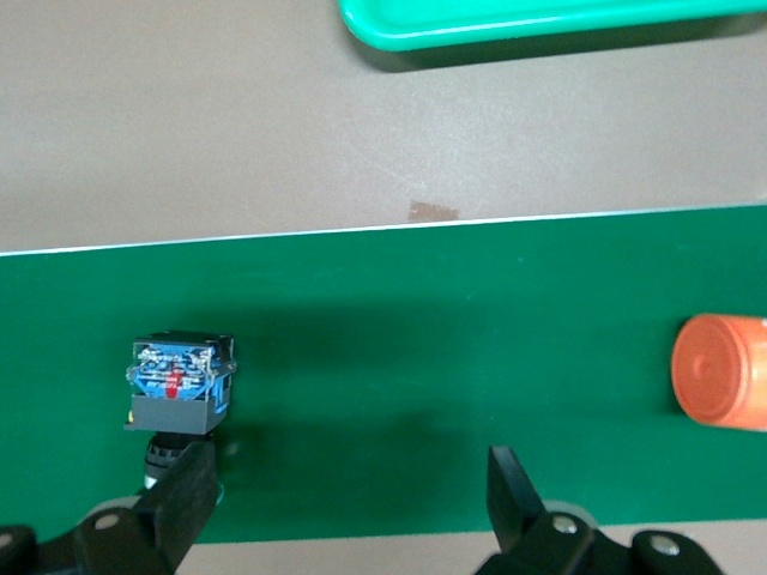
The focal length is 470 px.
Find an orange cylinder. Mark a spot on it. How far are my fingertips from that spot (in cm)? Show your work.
Where the fingertips would meet: at (355, 458), depth ≈ 16.4 cm
Orange cylinder: at (720, 350), depth ≈ 18.2 cm
Ahead = object depth - fingertip depth = 18.2 - 16.4 = 1.8 cm
Right of the fingertips ≈ 14.3 cm
Down from the fingertips ≈ -3.6 cm
Straight-line distance = sqrt(ahead^2 + right^2 + down^2) = sqrt(1.8^2 + 14.3^2 + (-3.6)^2) = 14.9 cm
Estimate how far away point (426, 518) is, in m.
0.22
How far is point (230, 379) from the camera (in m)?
0.21
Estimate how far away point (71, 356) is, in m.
0.22
